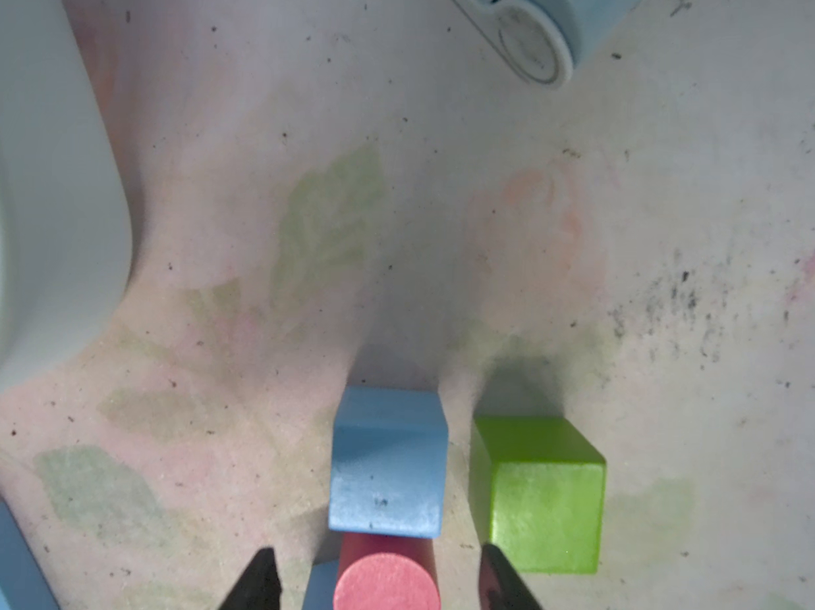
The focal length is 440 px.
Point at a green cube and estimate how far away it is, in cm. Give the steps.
Pixel: (539, 497)
Edge pixels: (489, 494), (604, 494)
Size in pixels = 604 − 489 = 115 px
Actual size ≈ 2.9 cm
Distance = focal length × actual size ÷ size in pixels = 440 × 2.9 ÷ 115 = 11.1 cm
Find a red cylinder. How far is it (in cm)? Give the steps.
Pixel: (387, 603)
Edge pixels: (334, 591), (440, 600)
Size in pixels = √((440 − 334)² + (600 − 591)²) = 106 px
Actual size ≈ 2.9 cm
Distance = focal length × actual size ÷ size in pixels = 440 × 2.9 ÷ 106 = 12.0 cm
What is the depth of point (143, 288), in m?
0.142
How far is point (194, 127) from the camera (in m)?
0.134
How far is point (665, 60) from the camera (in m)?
0.126
